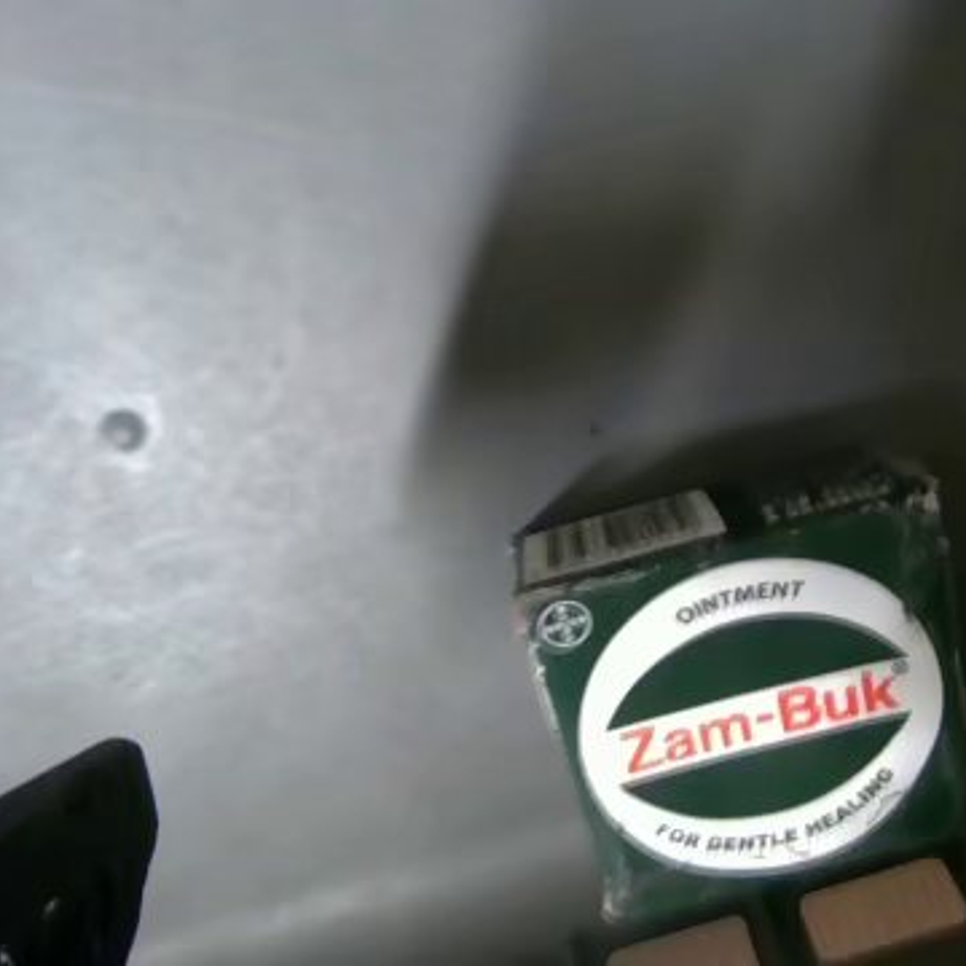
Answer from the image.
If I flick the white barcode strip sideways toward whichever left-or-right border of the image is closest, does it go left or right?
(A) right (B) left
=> (A)
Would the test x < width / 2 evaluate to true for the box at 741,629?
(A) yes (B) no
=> (B)
